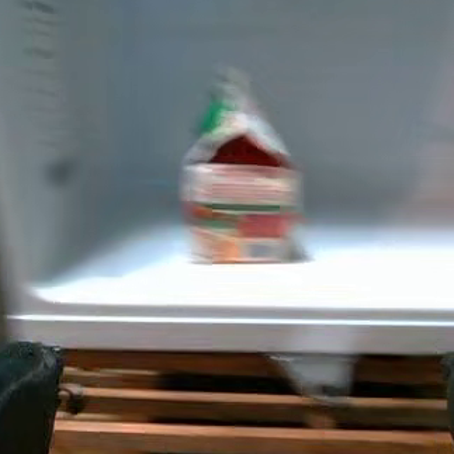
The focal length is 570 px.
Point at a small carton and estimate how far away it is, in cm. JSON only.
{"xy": [238, 179], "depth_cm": 33.6}
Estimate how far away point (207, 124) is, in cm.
34.1
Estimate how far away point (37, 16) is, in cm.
32.4
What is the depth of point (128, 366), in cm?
34.7
